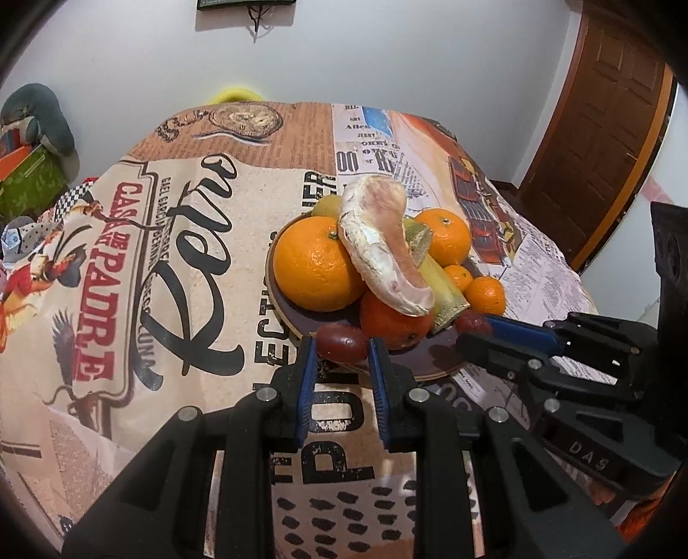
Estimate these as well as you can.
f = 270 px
the printed newspaper-style cloth seen at [172, 279] compared to the dark red date seen at [342, 342], nearer: dark red date
farther object (the dark brown plate seen at [430, 359] | the peeled pomelo wedge seen at [381, 241]): dark brown plate
the surface at [277, 341] depth value (centimeters): 17.0
the surface at [560, 329] depth (centimeters): 11.4
the surface at [169, 287] distance from lens (centimeters): 17.4
